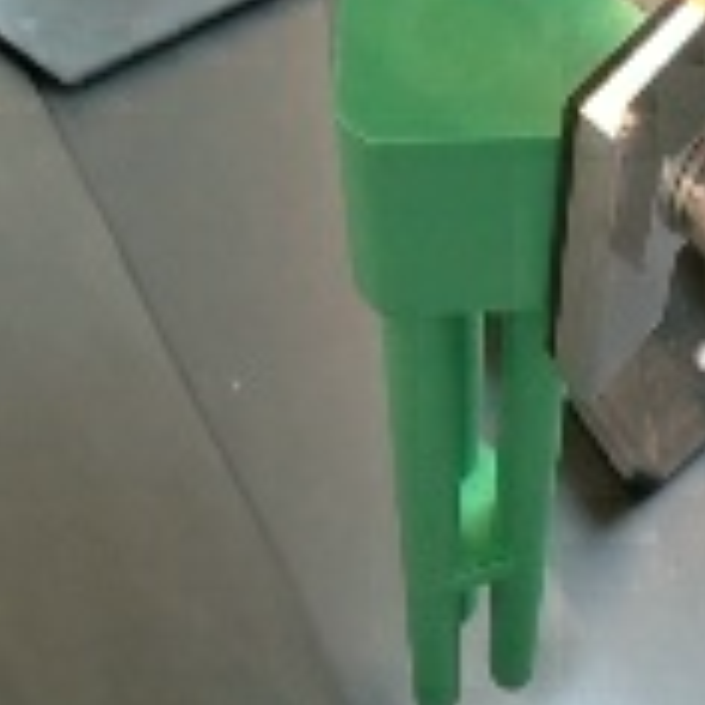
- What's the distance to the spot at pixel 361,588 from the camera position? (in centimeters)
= 36.2
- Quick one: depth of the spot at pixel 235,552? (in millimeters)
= 344
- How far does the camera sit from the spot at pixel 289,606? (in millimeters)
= 342
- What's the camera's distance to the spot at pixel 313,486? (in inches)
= 15.1
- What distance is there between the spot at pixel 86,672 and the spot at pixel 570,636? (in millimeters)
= 179
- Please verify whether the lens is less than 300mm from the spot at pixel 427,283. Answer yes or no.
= Yes.
